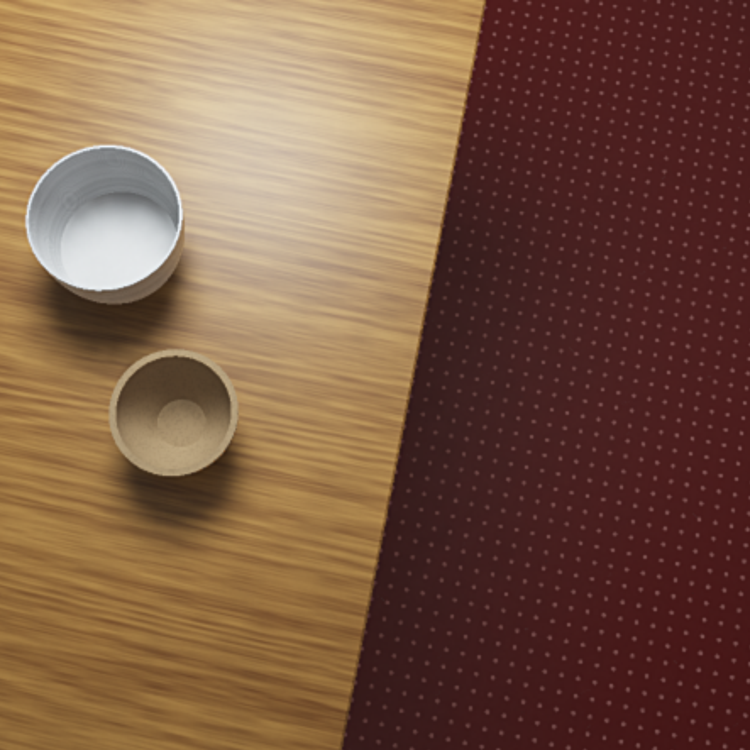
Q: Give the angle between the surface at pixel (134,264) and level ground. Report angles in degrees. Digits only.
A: 0
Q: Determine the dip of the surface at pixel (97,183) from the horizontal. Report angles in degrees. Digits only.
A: 73
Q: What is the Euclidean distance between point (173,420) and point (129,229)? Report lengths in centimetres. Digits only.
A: 16.5
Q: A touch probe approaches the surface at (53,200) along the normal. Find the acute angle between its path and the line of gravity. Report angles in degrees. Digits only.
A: 82
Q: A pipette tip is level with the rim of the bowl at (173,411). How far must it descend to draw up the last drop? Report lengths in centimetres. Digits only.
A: 4.2
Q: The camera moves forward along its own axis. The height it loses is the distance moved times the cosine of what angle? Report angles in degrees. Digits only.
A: 15
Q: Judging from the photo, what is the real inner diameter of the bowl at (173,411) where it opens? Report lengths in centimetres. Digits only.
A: 8.5
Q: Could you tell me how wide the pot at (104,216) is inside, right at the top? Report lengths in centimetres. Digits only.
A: 11.4
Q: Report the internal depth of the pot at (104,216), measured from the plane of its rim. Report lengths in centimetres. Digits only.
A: 5.7
